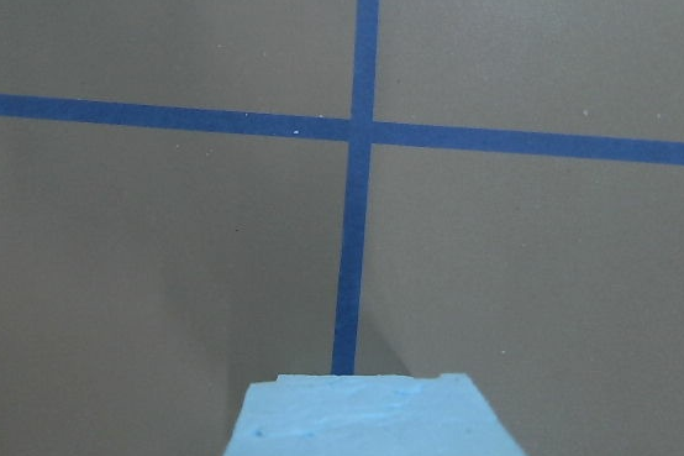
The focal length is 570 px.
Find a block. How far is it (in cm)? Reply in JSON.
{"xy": [317, 433], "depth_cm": 15.3}
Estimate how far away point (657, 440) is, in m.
0.245
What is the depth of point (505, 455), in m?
0.142
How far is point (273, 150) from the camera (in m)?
0.254
